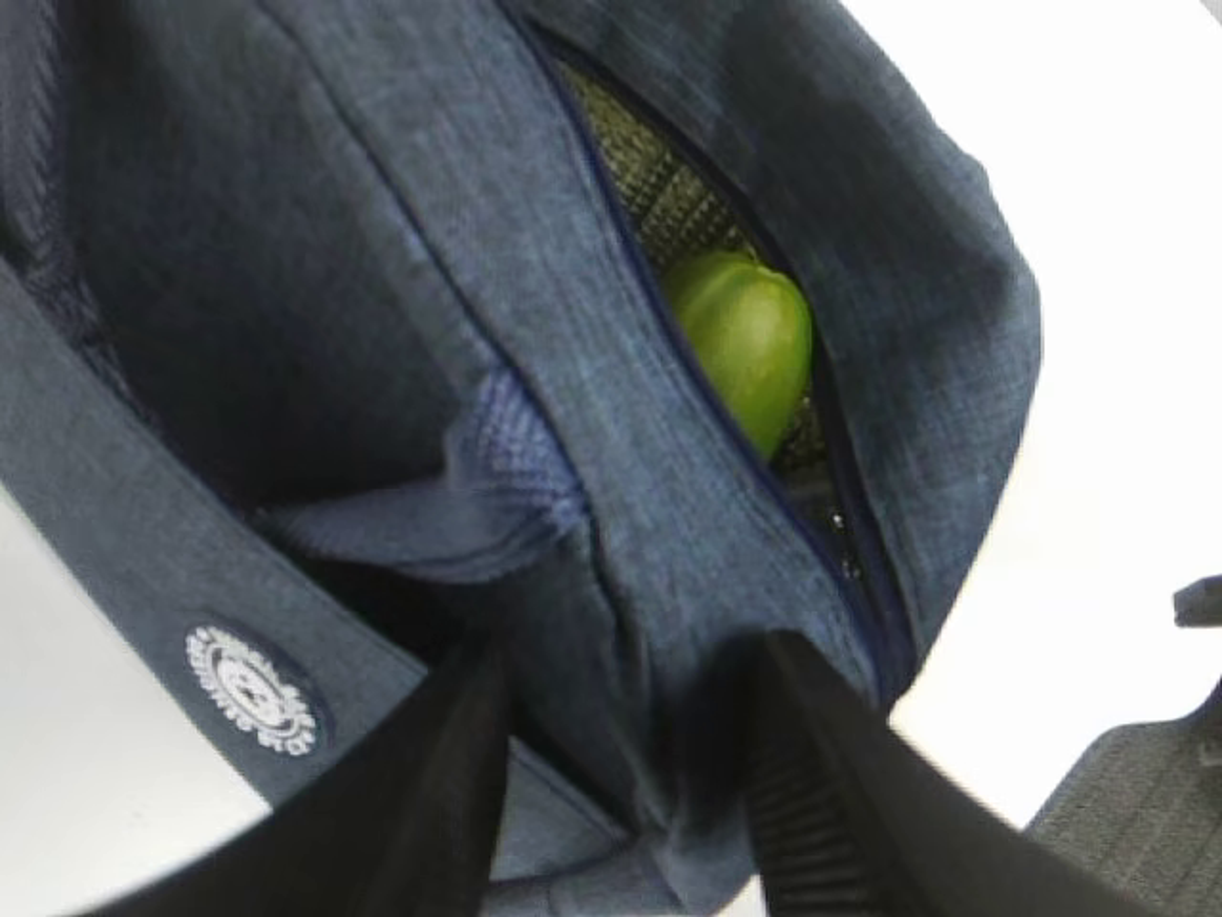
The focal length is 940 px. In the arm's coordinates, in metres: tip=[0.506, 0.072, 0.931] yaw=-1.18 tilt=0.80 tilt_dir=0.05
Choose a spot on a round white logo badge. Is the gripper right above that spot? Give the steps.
Round white logo badge: at (235, 673)
Where the gripper would land: (628, 674)
Error right in the picture ≈ -0.049 m
Error up in the picture ≈ 0.006 m
Picture right, in the arm's axes = (cos(yaw), sin(yaw)) = (cos(-1.18), sin(-1.18)) = (0.381, -0.925)
Picture up, in the arm's axes = (-sin(yaw), cos(yaw)) = (0.925, 0.381)
Move = error right * picture right + error up * picture up = -0.049 * (0.381, -0.925) + 0.006 * (0.925, 0.381) = (-0.013, 0.048) m
Target = tip + move = (0.506, 0.072) + (-0.013, 0.048) = (0.493, 0.120) m
Distance to move = sqrt((-0.013)^2 + 0.048^2) = 0.050 m
Lined up (within 0.02 m)? 0.050 >= 0.02, so no
